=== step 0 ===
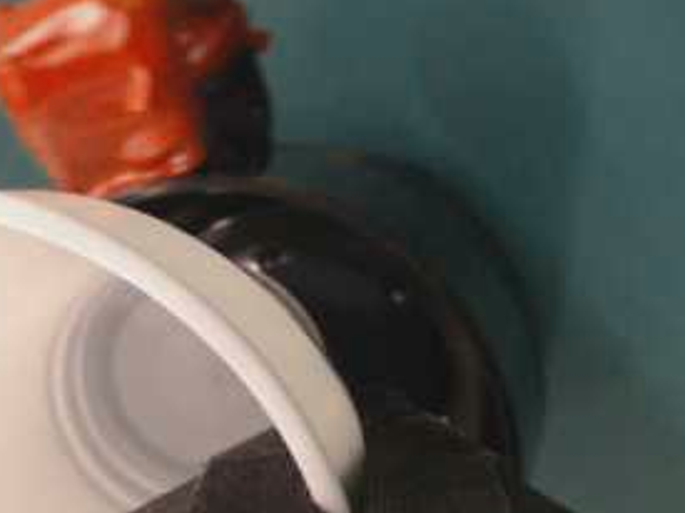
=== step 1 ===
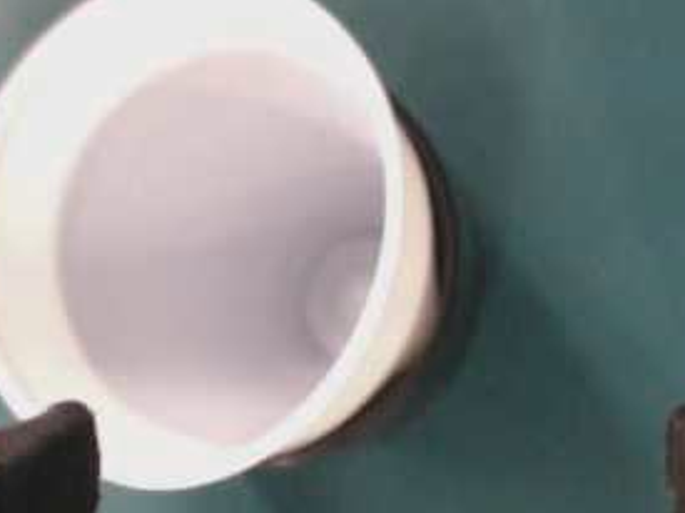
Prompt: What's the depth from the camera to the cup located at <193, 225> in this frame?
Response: 11.8 inches.

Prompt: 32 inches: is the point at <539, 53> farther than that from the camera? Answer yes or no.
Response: No.

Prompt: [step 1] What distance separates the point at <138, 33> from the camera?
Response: 10.4 inches.

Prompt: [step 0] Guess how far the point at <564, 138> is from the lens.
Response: 9.4 inches.

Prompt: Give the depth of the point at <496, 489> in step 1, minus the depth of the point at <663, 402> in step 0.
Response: 3.2 inches.

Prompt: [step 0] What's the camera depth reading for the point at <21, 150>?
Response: 10.1 inches.

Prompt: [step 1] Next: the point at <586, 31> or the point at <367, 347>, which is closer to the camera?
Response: The point at <367, 347>.

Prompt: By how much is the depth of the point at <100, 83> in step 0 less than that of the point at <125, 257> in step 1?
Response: 4.3 inches.

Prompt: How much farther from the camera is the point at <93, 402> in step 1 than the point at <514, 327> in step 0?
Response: 1.9 inches.

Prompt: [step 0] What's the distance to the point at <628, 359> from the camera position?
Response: 9.5 inches.

